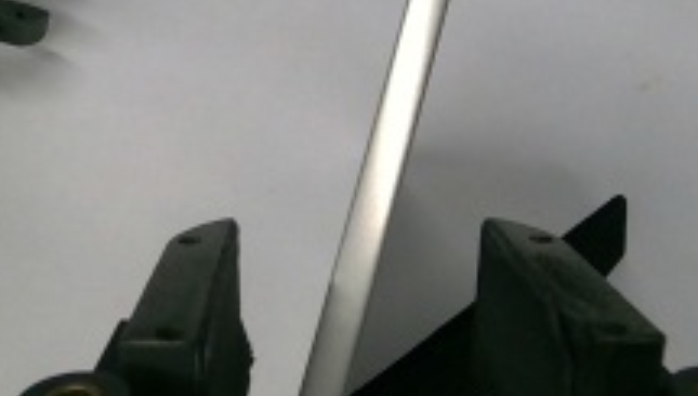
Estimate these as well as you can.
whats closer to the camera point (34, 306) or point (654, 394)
Point (654, 394).
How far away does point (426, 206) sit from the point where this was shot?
0.26m.
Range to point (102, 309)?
0.27m.
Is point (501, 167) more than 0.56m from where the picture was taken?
Nope.
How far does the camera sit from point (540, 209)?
0.25m.
